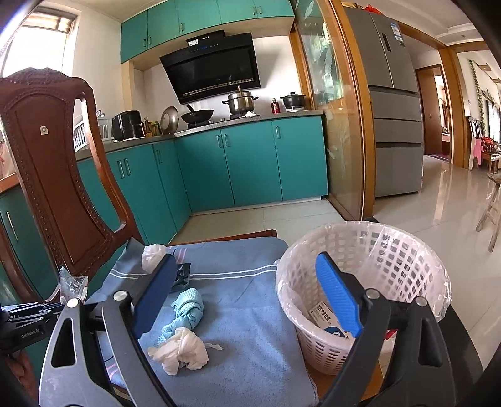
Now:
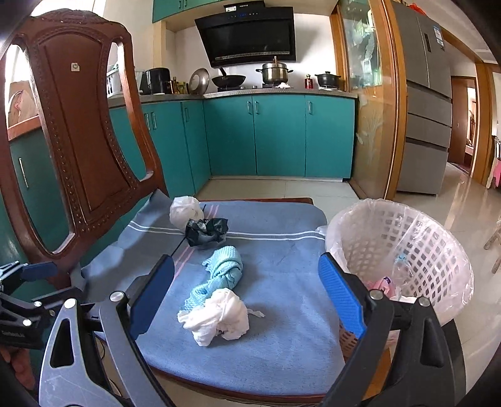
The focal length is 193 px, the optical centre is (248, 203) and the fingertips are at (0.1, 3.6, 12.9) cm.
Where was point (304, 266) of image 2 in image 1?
[260, 300]
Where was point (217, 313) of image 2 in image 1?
[175, 348]
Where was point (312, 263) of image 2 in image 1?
[268, 296]
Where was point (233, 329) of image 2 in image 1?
[194, 361]
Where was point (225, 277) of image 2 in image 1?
[186, 317]
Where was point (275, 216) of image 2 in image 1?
[237, 254]
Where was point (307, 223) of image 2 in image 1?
[266, 257]
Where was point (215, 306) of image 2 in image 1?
[173, 342]
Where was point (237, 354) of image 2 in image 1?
[199, 381]
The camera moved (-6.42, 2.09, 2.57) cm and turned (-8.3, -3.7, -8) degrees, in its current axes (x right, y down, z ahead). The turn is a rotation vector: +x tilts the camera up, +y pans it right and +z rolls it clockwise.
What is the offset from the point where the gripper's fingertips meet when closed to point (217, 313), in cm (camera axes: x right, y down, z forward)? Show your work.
In image 1: (175, 348)
Lens distortion: too large to triangulate
Depth ≈ 16.8 cm
Right of the camera ≈ -3.0 cm
Down from the camera ≈ 11.0 cm
From the fingertips = (right, down, depth) − fingertips = (-3.0, 11.0, 16.8) − (0.1, 3.6, 12.9) = (-3.1, 7.4, 3.9) cm
Between the fingers? no
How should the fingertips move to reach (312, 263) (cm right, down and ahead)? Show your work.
In image 1: (268, 296)
Lens distortion: too large to triangulate
Depth ≈ 27.0 cm
Right of the camera ≈ 9.7 cm
Down from the camera ≈ 9.0 cm
From the fingertips = (right, down, depth) − fingertips = (9.7, 9.0, 27.0) − (0.1, 3.6, 12.9) = (9.6, 5.4, 14.1) cm
Between the fingers? no
